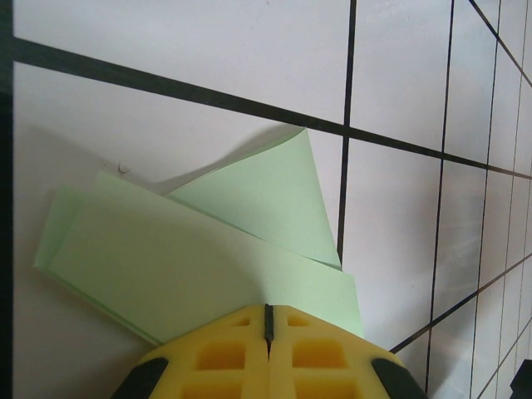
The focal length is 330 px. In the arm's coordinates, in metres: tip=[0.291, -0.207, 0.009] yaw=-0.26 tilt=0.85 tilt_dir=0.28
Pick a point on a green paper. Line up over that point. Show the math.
Green paper: pixel (267, 194)
Where the gripper would land: (260, 317)
Error right in the image ≈ 0.002 m
Error up in the image ≈ 0.036 m
Image right, in the arm's axes = (cos(yaw), sin(yaw)) = (cos(-0.26), sin(-0.26)) = (0.966, -0.257)
Image up, in the arm's axes = (-sin(yaw), cos(yaw)) = (0.257, 0.966)
Move = error right × image right + error up × image up = 0.002 × (0.966, -0.257) + 0.036 × (0.257, 0.966) = (0.011, 0.034) m
New position = tip + move = (0.291, -0.207) + (0.011, 0.034) = (0.302, -0.173) m
Distance to move = √(0.011² + 0.034²) = 0.036 m
Already lined up (within 0.02 m)? 0.036 ≥ 0.02, so no
